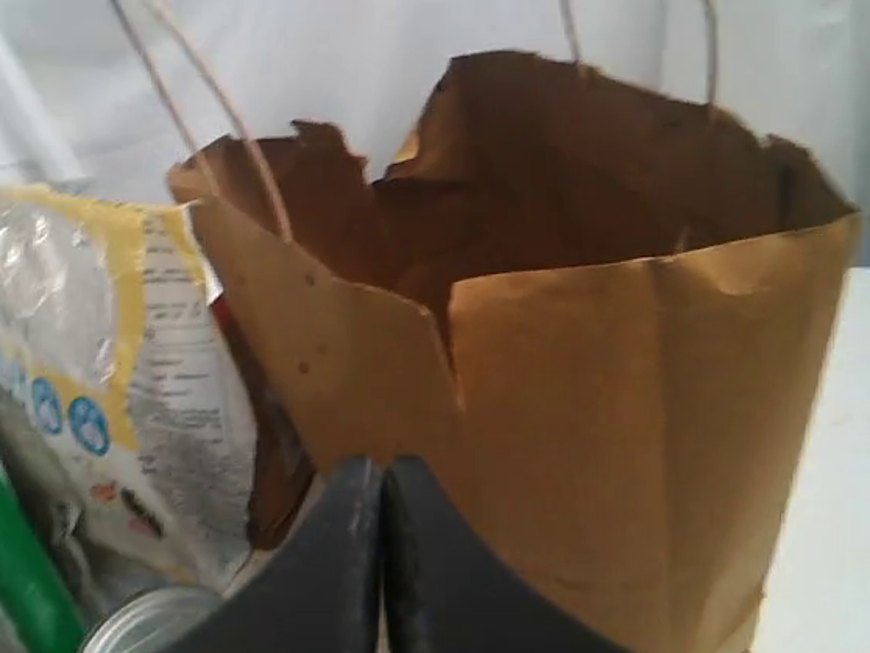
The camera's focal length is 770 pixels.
Query: In 3D, how far are the fingertips from the brown paper bag near (605, 405)?
Result: Around 6.3 inches to the brown paper bag near (605, 405).
